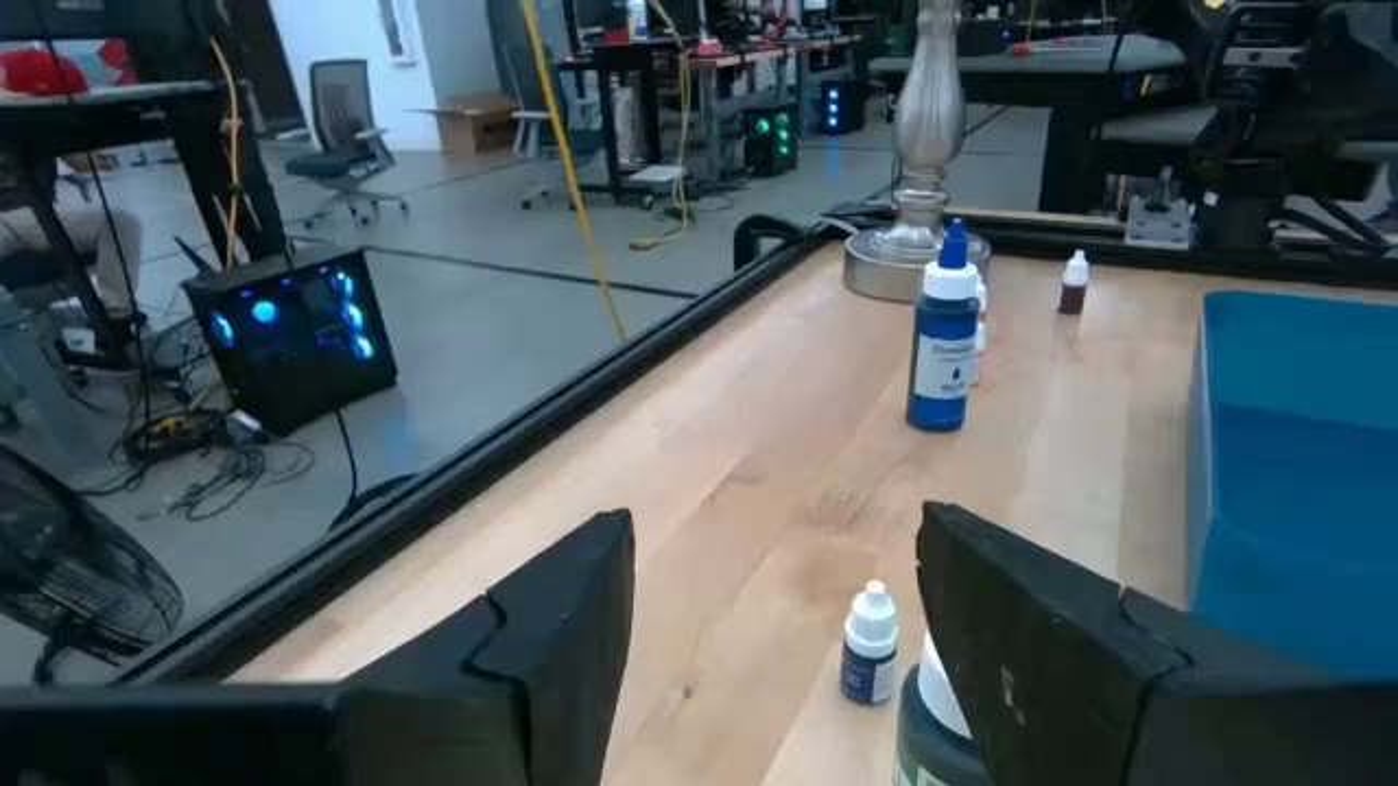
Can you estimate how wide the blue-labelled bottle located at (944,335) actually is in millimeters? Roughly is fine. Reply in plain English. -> Edge to edge, the blue-labelled bottle located at (944,335) spans 31 millimeters.
